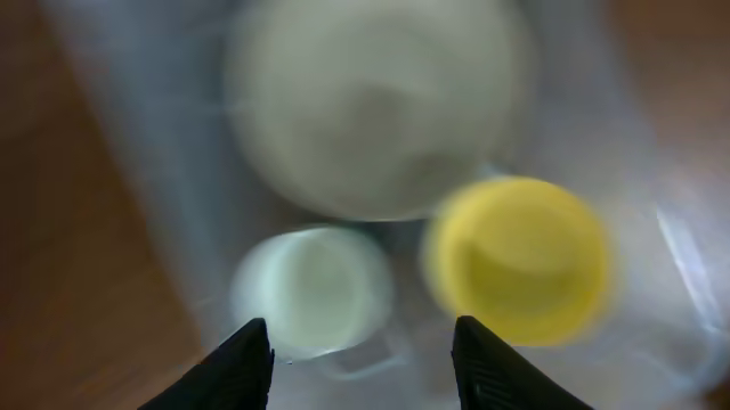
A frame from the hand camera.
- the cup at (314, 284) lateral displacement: Left by 1.6 inches
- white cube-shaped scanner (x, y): No white cube-shaped scanner in this image
